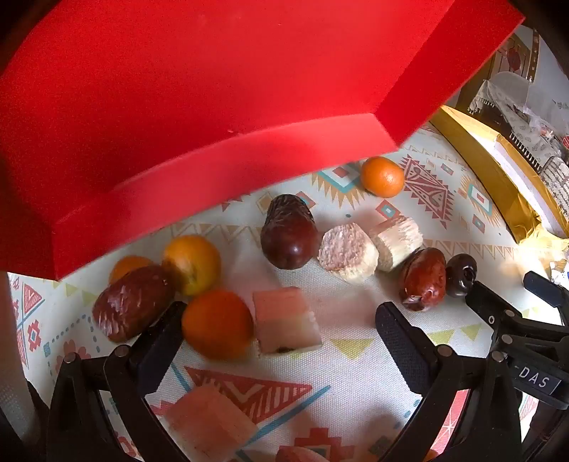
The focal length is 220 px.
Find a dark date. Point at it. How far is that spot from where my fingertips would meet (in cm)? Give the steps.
Where the fingertips would meet: at (283, 296), depth: about 13.1 cm
Dark date: at (289, 236), depth: about 11.0 cm
Forward = object depth - fingertip depth = 11.0 - 13.1 = -2.1 cm
Right of the fingertips: about 0.3 cm
Down from the fingertips: about -3.6 cm
Straight-line distance = sqrt(forward^2 + right^2 + down^2) = sqrt((-2.1)^2 + 0.3^2 + (-3.6)^2) = 4.2 cm
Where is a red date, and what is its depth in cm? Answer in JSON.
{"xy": [423, 279], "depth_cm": 9.4}
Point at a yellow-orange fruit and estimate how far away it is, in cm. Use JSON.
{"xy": [192, 265], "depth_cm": 10.4}
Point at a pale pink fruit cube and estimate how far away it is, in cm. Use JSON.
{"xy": [286, 322], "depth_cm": 8.1}
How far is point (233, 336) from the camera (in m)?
0.083
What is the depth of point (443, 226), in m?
0.152
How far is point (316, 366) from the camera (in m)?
0.097
